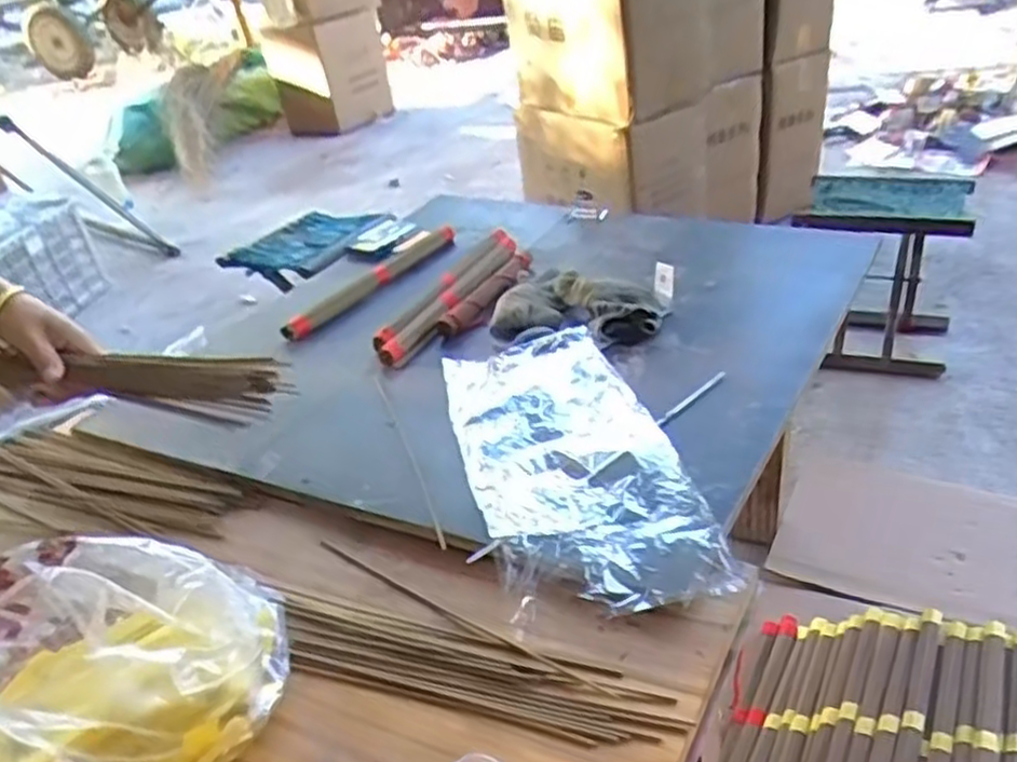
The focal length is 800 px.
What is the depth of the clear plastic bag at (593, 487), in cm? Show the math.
Endpoints: (540, 336), (634, 614)
True size: about 25.7 cm
Apparent size = sqrt((634 - 540)^2 + (614 - 336)^2) = 293 px
Distance from the camera = focal length * true size / apparent size = 800 * 25.7 / 293 = 70.2 cm
